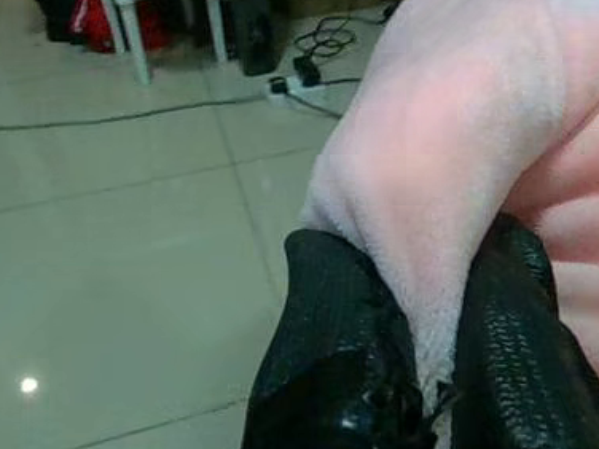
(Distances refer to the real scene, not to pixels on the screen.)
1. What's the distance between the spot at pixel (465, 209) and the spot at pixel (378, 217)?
10 mm
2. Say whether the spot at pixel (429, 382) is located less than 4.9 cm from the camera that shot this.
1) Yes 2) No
2)
